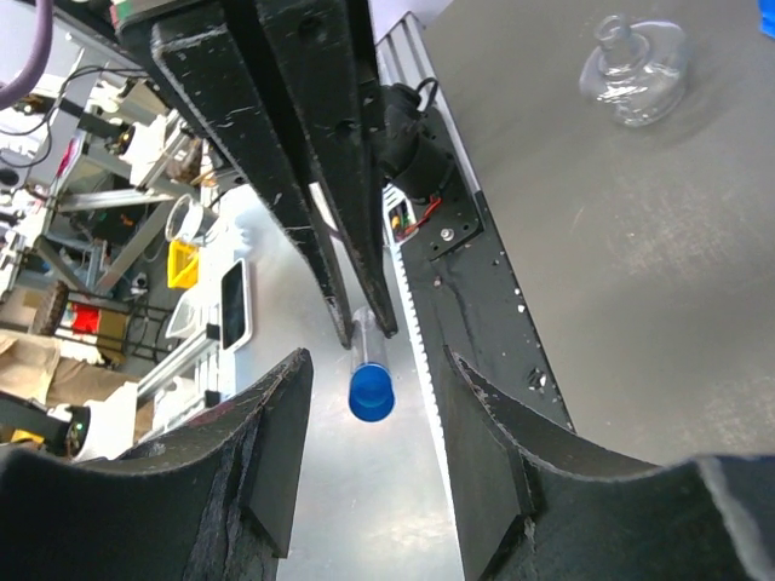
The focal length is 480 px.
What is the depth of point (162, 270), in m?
3.215
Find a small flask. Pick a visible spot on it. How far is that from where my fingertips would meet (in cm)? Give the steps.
Where the fingertips would meet: at (375, 359), depth ≈ 14.9 cm
Small flask: at (633, 73), depth ≈ 35.7 cm
Ahead = object depth − fingertip depth = 35.7 − 14.9 = 20.8 cm
Right of the fingertips ≈ 19.1 cm
Down from the fingertips ≈ -18.9 cm
Distance = √(ahead² + right² + down²) = √(20.8² + 19.1² + (-18.9)²) = 34.0 cm
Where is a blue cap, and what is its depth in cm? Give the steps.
Pixel: (372, 400)
Edges: (371, 363), (371, 421)
Apparent size = 421 − 363 = 58 px
Physical size ≈ 1.6 cm
Distance = focal length × physical size ÷ apparent size = 480 × 1.6 ÷ 58 = 13.2 cm
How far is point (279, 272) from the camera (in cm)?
73.3
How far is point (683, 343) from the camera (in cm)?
33.1
